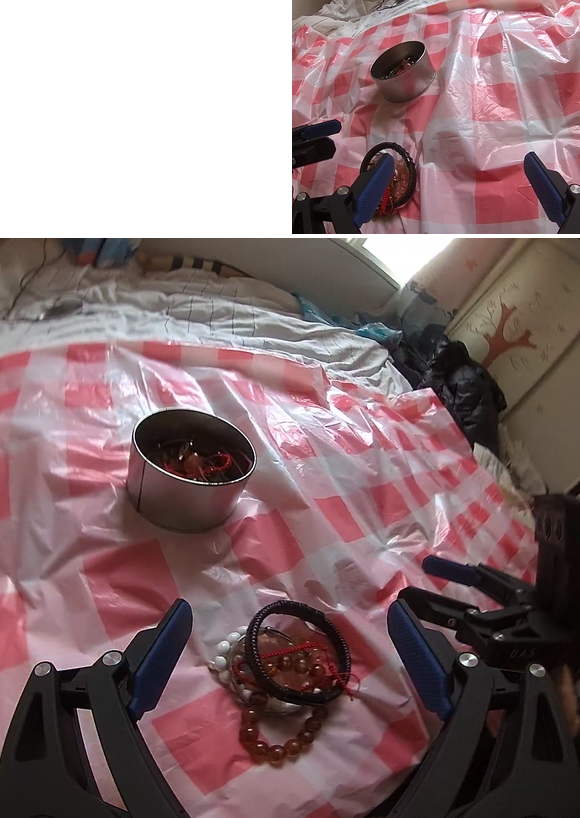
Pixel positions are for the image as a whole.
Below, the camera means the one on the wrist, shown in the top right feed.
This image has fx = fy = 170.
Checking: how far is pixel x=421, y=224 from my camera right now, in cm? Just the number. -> 13.1
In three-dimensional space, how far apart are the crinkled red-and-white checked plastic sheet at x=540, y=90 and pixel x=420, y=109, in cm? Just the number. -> 15.8
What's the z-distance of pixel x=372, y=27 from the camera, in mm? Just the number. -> 462
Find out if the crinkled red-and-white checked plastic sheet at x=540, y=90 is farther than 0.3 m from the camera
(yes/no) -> no
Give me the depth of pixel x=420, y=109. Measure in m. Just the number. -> 0.228
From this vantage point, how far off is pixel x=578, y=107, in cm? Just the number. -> 14.3
